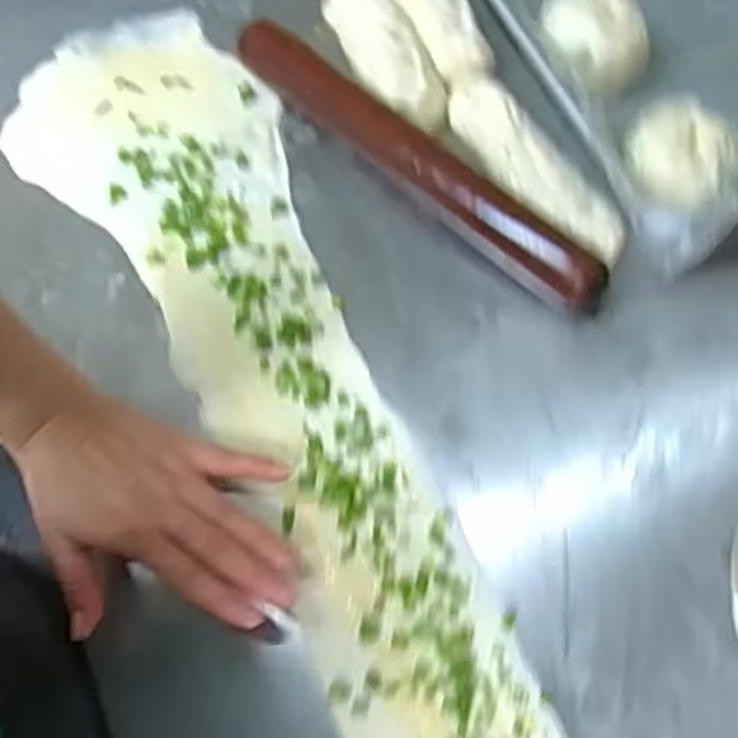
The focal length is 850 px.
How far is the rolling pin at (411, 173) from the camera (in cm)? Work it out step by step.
Edges: (238, 36), (600, 300)
True span ≈ 30.8 cm
Apparent span = √((600 - 238)² + (300 - 36)²) = 448 px
Distance = focal length · true span / apparent span = 850 · 30.8 / 448 = 58.4 cm
